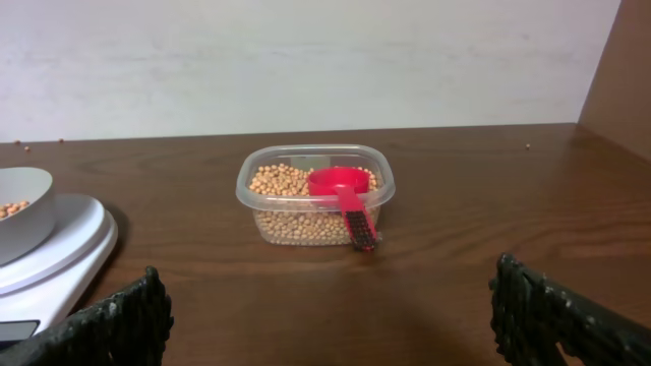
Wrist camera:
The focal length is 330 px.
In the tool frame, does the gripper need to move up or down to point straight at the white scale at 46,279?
down
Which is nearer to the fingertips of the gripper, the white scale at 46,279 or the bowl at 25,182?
the white scale
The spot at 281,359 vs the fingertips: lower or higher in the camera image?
lower
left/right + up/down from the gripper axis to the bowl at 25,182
left: 0.309 m, then down: 0.071 m
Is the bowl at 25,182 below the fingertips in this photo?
no
